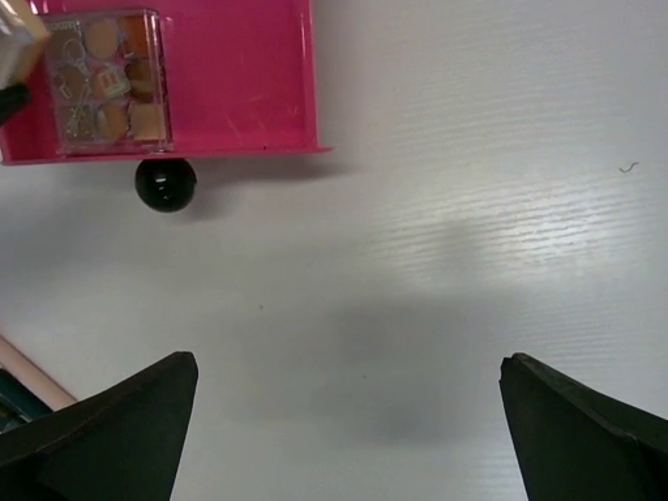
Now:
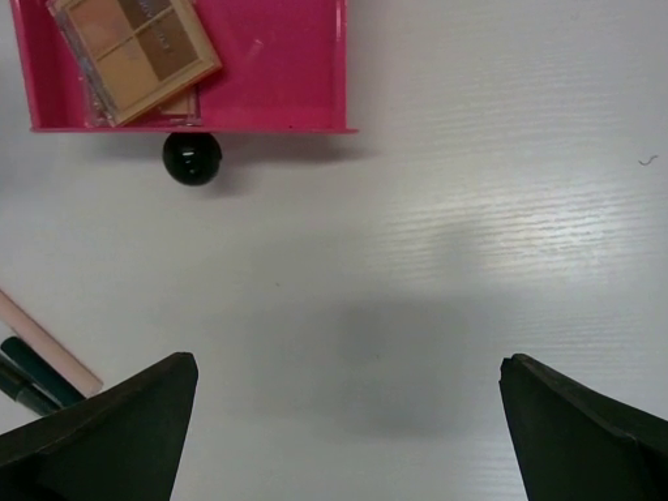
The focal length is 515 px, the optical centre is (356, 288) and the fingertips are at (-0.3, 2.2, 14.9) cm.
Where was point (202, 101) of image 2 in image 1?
[173, 126]
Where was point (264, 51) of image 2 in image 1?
[232, 74]
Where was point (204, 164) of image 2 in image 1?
[178, 190]
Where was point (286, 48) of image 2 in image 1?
[254, 71]
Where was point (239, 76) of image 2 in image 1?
[209, 100]
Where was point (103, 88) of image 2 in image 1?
[74, 118]
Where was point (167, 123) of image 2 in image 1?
[139, 150]
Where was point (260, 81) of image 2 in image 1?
[230, 104]
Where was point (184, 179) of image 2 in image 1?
[159, 205]
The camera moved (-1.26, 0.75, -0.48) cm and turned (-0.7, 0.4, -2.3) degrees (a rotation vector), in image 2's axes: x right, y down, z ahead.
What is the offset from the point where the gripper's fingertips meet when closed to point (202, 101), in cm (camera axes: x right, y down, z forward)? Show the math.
In image 1: (173, 126)
Lens distortion: small
Without the rotation = (173, 126) rotated by (0.7, -0.4, 2.3) degrees = (175, 111)
Disparity in x = 175 - 202 = -27 px
Pixels from centre = 175 - 356 = -181 px
Depth = (focal length × move right - pixels from centre × move ahead) / disparity = (515 × (-1.26) - (-181) × (-0.48)) / (-27) = (-648.9 - 86.88) / (-27) = -735.78 / (-27) = 27.3 cm
Right of the camera = (x - centre x) × depth / focal length = (202 - 356) × 27.3 / 515 = -8.2 cm
Down from the camera = (y - centre y) × depth / focal length = (101 - 288) × 27.3 / 515 = -9.9 cm
Offset = (right, down, depth) - fingertips = (-8.2, -9.9, 27.3) - (-0.3, 2.2, 14.9) = (-7.9, -12.1, 12.4) cm
Between the fingers? no
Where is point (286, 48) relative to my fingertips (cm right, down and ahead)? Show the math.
In image 1: (254, 71)
Lens distortion: small
Without the rotation = (254, 71) rotated by (0.7, -0.4, 2.3) degrees = (259, 59)
Disparity in x = 259 - 286 = -27 px
Pixels from centre = 259 - 356 = -97 px
Depth = (focal length × move right - pixels from centre × move ahead) / disparity = (515 × (-1.26) - (-97) × (-0.48)) / (-27) = (-648.9 - 46.56) / (-27) = -695.46 / (-27) = 25.8 cm
Right of the camera = (x - centre x) × depth / focal length = (286 - 356) × 25.8 / 515 = -3.5 cm
Down from the camera = (y - centre y) × depth / focal length = (48 - 288) × 25.8 / 515 = -12.0 cm
Offset = (right, down, depth) - fingertips = (-3.5, -12.0, 25.8) - (-0.3, 2.2, 14.9) = (-3.2, -14.2, 10.9) cm
Between the fingers? no
